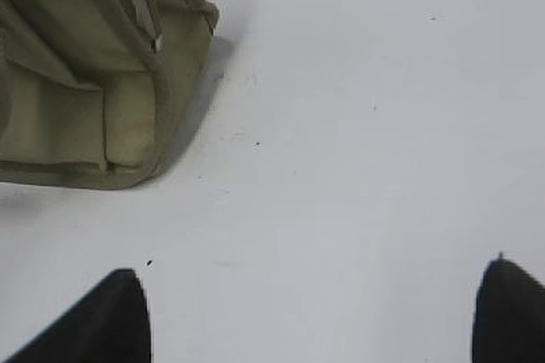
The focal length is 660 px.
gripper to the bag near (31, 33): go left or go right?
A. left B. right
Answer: A.
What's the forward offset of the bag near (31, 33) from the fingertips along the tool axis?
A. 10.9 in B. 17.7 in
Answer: A.
